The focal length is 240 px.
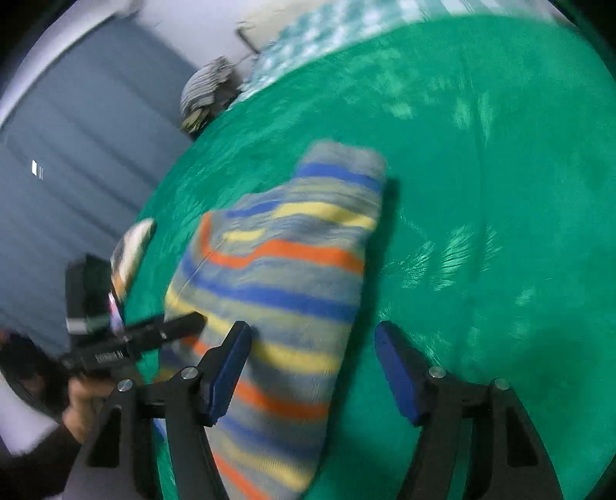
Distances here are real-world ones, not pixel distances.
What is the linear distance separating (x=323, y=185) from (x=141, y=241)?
57.3 cm

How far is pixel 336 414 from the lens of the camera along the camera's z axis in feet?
0.364

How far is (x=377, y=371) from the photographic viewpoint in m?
0.111

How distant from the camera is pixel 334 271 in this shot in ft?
0.385

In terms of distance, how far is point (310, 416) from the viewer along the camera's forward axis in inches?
3.91

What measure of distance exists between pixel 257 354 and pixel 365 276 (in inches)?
2.98

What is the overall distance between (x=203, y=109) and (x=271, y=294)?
213.2cm

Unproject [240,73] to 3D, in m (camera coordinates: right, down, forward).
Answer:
(-0.598, -1.589, 1.453)

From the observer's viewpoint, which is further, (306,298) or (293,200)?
(293,200)

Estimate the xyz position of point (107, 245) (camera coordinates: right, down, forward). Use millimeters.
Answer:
(-1749, -136, 1469)

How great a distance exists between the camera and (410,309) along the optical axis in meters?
0.115

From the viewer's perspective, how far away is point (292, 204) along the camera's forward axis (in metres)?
0.141

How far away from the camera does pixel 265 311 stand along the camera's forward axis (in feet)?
0.377

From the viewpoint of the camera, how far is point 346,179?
5.47 inches

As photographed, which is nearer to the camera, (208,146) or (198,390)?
(198,390)

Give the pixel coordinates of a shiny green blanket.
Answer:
(500, 192)

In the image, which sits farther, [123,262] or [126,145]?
[126,145]

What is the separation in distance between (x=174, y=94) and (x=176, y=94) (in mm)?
26
